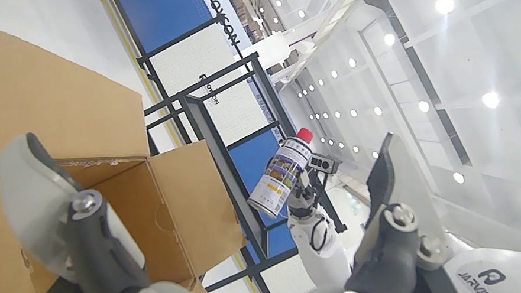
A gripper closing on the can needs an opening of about 6.1 centimeters.
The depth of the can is 55.6 centimeters.
